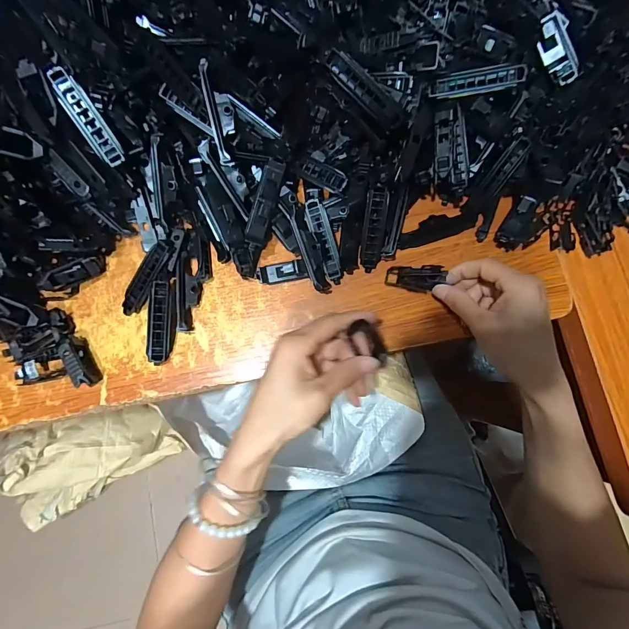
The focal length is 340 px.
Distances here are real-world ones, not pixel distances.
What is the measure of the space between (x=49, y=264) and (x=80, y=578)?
917mm

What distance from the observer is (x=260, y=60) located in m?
0.294

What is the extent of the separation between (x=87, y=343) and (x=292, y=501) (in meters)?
0.278

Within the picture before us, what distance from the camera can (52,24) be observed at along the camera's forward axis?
0.262 m

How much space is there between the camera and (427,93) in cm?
29.8

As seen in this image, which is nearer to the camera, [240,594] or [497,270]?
[497,270]

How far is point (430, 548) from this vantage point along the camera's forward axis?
323mm

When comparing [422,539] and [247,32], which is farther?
[422,539]

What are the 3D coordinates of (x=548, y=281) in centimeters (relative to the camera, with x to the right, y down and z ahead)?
(22.8, -3.2, 33.4)

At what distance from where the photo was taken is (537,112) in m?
0.300

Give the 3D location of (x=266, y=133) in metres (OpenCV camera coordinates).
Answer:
(-0.041, -0.157, 0.298)

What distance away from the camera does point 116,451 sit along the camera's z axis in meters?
0.708

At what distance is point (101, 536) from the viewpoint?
2.908ft

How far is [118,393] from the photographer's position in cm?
32.4

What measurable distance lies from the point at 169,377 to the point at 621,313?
0.437 m

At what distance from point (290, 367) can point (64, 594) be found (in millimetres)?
1044

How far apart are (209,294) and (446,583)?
1.076 feet

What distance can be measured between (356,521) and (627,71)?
0.502 m

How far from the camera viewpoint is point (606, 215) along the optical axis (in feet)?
1.054

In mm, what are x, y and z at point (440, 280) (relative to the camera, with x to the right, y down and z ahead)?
(112, -31, 307)

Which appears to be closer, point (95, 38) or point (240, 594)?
point (95, 38)
